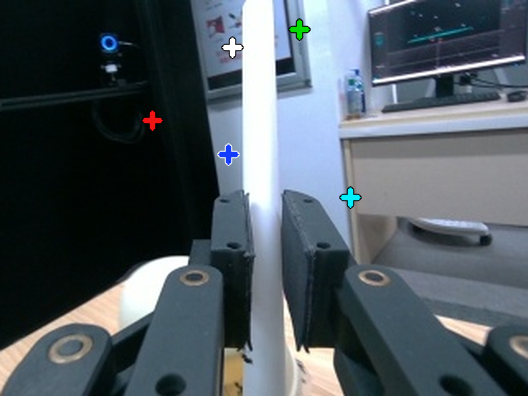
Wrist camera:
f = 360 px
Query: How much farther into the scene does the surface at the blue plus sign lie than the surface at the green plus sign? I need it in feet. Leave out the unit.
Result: 1.4
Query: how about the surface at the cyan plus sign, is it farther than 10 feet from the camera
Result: No
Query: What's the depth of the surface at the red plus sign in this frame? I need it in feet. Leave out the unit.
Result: 5.6
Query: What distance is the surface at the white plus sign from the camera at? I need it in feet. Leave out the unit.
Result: 5.5
